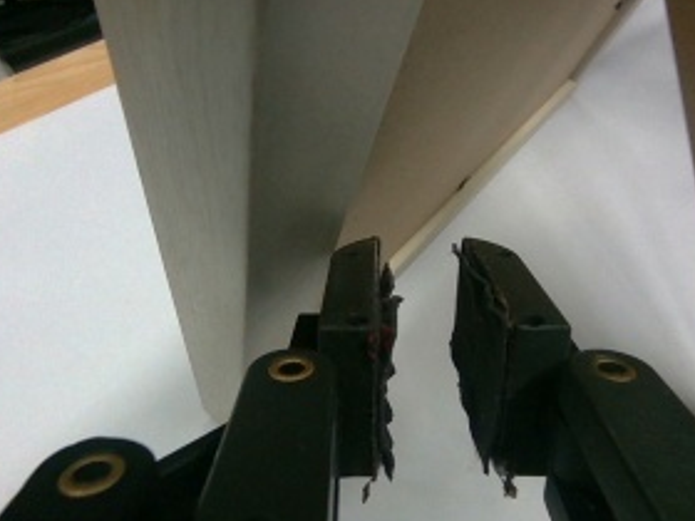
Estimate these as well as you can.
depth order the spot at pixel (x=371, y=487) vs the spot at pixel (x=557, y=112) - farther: The spot at pixel (x=557, y=112).
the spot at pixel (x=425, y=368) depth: 19.7 cm.
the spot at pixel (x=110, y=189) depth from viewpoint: 27.3 cm.
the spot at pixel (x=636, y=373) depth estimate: 6.8 cm.
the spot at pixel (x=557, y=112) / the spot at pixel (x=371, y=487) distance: 21.9 cm.
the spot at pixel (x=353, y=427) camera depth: 7.6 cm.
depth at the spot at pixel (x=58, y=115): 31.8 cm.
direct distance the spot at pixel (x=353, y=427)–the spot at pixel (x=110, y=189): 23.7 cm.
